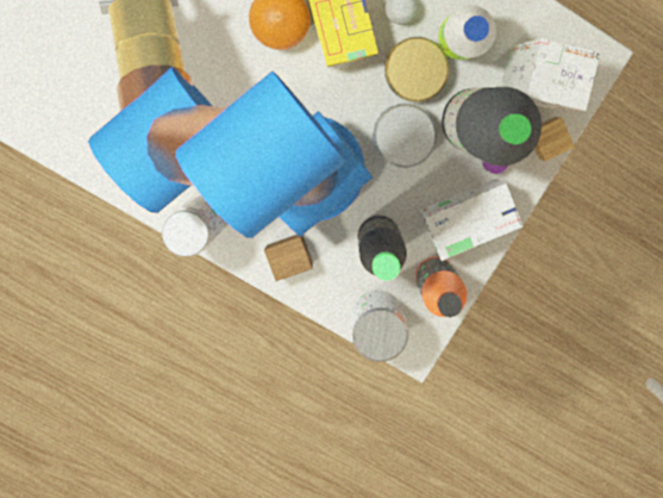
Comparing the bottle at x=493, y=124 with the box at x=471, y=218, the object at greater depth is the box.
The distance from the camera to the spot at x=207, y=83 comes out to 1214mm.
Measured point to point, the spot at x=207, y=83 and the can at x=405, y=135 are 273mm apart.
Looking through the camera, the spot at x=37, y=464 is about 2215mm away.
